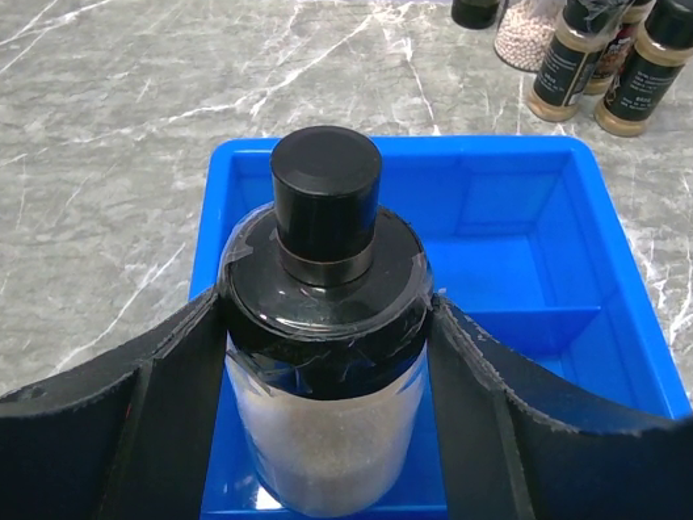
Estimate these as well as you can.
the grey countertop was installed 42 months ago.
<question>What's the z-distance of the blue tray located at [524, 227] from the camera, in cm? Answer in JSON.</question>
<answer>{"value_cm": 32.3}</answer>
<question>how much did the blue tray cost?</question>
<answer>there's no way to tell the price from the photo.</answer>
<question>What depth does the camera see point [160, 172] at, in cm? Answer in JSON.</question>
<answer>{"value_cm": 36.5}</answer>
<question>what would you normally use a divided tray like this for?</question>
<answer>it's normally used for sorting and holding small items in separate sections.</answer>
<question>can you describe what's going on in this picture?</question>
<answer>a gripper with two dark fingers is holding a clear container with a black top over a blue divided tray. the tray sits on a grey marble-look surface with white veins. a few seasoning-style bottles stand in the top right corner.</answer>
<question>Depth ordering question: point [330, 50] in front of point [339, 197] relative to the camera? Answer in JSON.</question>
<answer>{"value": false}</answer>
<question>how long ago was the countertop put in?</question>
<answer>it was installed 42 months ago.</answer>
